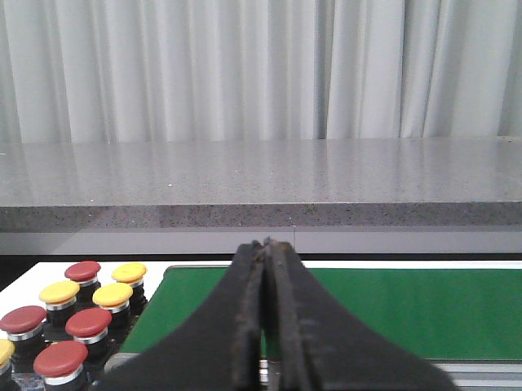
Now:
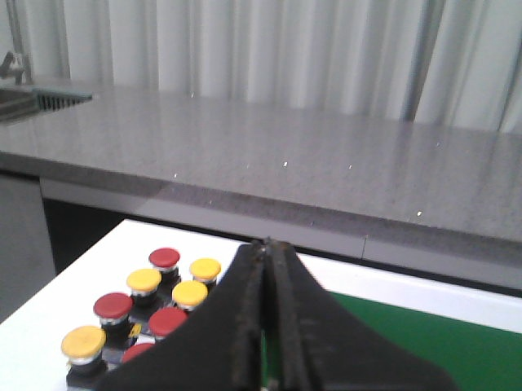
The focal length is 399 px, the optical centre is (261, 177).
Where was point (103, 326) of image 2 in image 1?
[13, 342]
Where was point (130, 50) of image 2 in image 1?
[37, 105]
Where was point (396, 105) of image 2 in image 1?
[309, 127]
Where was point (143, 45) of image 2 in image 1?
[50, 99]
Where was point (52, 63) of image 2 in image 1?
out of view
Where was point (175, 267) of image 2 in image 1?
[95, 278]
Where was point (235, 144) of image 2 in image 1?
[156, 171]
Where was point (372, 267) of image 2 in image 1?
[306, 258]
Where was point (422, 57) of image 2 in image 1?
[324, 81]
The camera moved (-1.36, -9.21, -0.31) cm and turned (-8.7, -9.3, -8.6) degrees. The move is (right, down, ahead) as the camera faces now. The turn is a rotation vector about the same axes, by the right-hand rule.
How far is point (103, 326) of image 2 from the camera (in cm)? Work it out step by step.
In image 1: (13, 342)
Lens distortion: small
Without the rotation = (13, 342) rotated by (8.7, 9.3, 8.6) degrees = (88, 236)
Parallax in y = 236 - 326 = -90 px
Pixels from centre = 236 - 177 = 59 px
Depth = (focal length * move down - pixels from centre * move ahead) / parallax = (399 * (-9.21) - 59 * (-0.31)) / (-90) = (-3674.79 - (-18.29)) / (-90) = -3656.5 / (-90) = 40.6 cm
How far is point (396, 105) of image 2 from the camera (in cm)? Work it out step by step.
In image 1: (309, 127)
Lens distortion: small
Without the rotation = (309, 127) rotated by (8.7, 9.3, 8.6) degrees = (391, 74)
Parallax in y = 74 - 105 = -31 px
Pixels from centre = 74 - 177 = -103 px
Depth = (focal length * move down - pixels from centre * move ahead) / parallax = (399 * (-9.21) - (-103) * (-0.31)) / (-31) = (-3674.79 - 31.93) / (-31) = -3706.72 / (-31) = 119.6 cm
